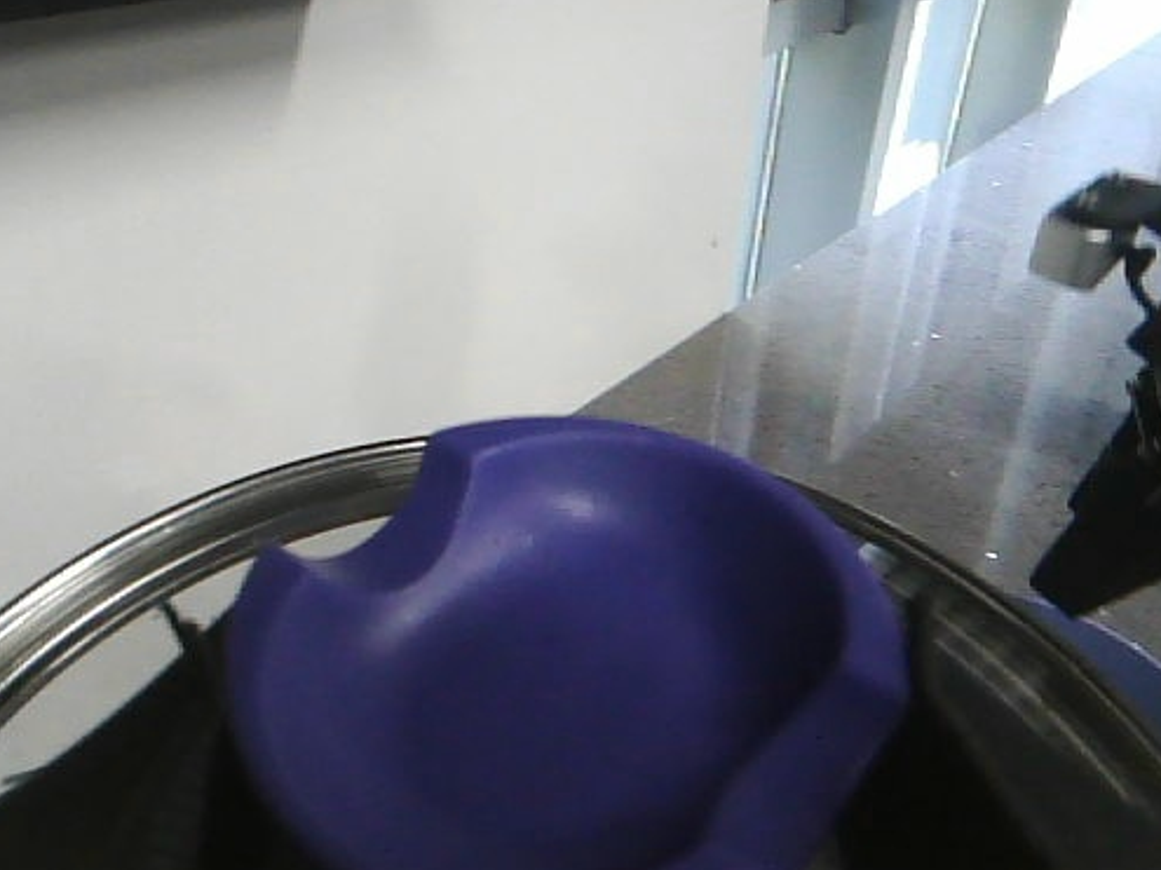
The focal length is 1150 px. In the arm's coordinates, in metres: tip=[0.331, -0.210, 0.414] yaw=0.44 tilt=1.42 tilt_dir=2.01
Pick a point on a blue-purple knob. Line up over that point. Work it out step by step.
Blue-purple knob: at (547, 681)
Going straight down, the gripper lands at: (569, 680)
Offset right in the picture: about -0.002 m
Offset up in the picture: about -0.007 m
Picture right, in the arm's axes = (cos(yaw), sin(yaw)) = (cos(0.44), sin(0.44)) = (0.905, 0.426)
Picture up, in the arm's axes = (-sin(yaw), cos(yaw)) = (-0.426, 0.905)
Move = offset right * picture right + offset up * picture up = -0.002 * (0.905, 0.426) + (-0.007) * (-0.426, 0.905) = (0.001, -0.007) m
New position = tip + move = (0.331, -0.210) + (0.001, -0.007) = (0.332, -0.217) m
Distance to move = sqrt(0.001^2 + (-0.007)^2) = 0.007 m
Lined up before moving (within 0.02 m)? 0.007 < 0.02, so yes
